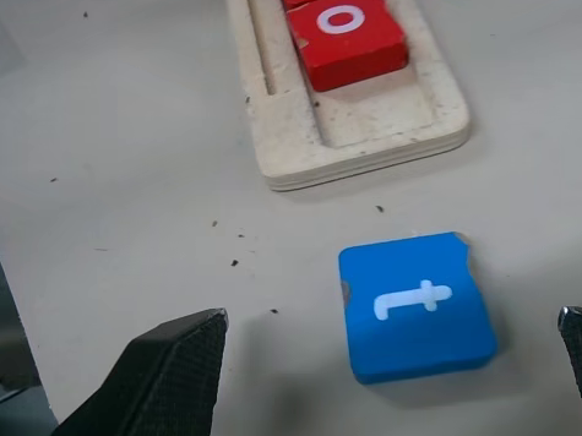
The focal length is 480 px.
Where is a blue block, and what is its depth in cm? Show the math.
Position in the image: (417, 317)
Opposite edges: (406, 238), (427, 375)
Size in pixels = √((427 - 406)² + (375 - 238)²) = 139 px
Actual size ≈ 3.5 cm
Depth = focal length · actual size / size in pixels = 480 · 3.5 / 139 = 12.1 cm
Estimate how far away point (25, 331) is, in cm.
13.3
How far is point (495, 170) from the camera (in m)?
0.143
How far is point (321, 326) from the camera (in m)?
0.125
